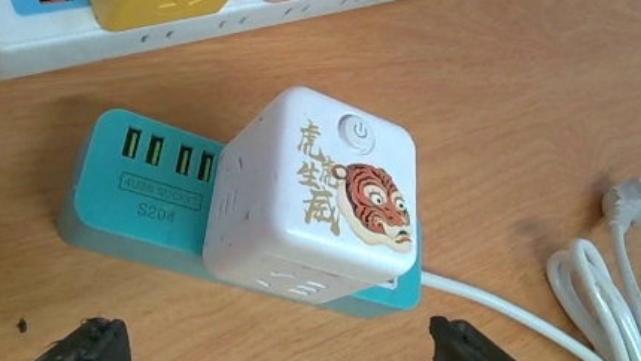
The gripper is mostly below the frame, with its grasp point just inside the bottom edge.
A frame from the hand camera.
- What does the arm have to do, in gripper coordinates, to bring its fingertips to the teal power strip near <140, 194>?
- Left by 5.2 cm, down by 3.9 cm and forward by 11.7 cm
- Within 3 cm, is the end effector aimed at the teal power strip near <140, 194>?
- No
